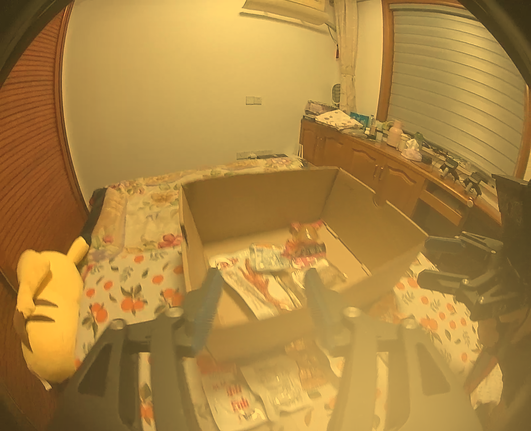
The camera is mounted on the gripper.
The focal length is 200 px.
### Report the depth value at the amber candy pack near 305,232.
0.359 m

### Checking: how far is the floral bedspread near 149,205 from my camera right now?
0.938 m

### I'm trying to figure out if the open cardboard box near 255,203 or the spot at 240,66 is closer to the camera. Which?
the open cardboard box near 255,203

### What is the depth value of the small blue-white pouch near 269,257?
0.326 m

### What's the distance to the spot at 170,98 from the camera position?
1.470 m

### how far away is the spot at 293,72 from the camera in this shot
1.742 m

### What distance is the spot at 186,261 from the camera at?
0.172 m

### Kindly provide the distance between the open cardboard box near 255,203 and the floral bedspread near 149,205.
0.818 m

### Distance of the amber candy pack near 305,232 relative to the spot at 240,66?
1.931 m

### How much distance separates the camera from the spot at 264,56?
1.542 m

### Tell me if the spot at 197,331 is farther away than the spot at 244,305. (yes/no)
no

